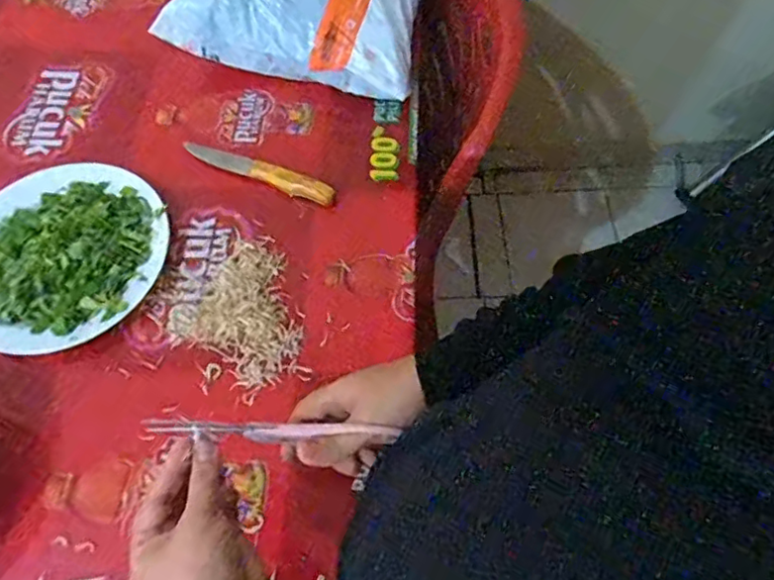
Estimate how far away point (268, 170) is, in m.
0.701
